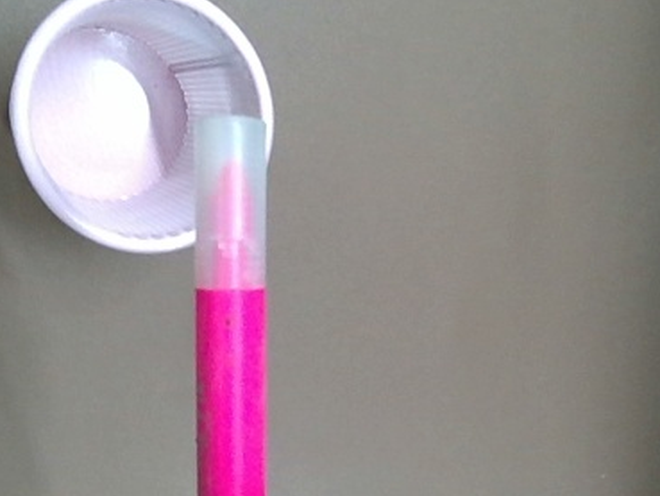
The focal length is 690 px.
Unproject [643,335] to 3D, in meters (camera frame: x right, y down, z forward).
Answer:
(0.238, 0.068, 0.539)

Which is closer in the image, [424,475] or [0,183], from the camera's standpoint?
[0,183]

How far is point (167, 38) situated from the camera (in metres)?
0.298

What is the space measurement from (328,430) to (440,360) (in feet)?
0.290

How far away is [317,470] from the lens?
421 millimetres

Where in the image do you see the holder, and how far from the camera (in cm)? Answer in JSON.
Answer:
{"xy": [133, 111], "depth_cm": 33.2}

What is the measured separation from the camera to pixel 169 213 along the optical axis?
0.293 metres

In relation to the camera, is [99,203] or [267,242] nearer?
[99,203]

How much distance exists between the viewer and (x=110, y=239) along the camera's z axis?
0.244m

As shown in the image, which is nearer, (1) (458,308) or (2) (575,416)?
(1) (458,308)

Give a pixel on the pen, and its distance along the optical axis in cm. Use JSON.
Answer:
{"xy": [233, 418], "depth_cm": 14.1}

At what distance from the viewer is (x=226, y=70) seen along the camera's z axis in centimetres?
27.4

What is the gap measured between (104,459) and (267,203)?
0.536ft

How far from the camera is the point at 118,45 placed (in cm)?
32.3

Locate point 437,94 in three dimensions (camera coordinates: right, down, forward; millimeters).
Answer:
(61, -88, 415)

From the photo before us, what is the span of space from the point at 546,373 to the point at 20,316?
1.165 feet

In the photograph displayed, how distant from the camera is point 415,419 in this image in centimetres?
45.1

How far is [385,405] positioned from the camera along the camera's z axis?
0.437m

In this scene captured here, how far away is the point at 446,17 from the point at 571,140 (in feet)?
0.410
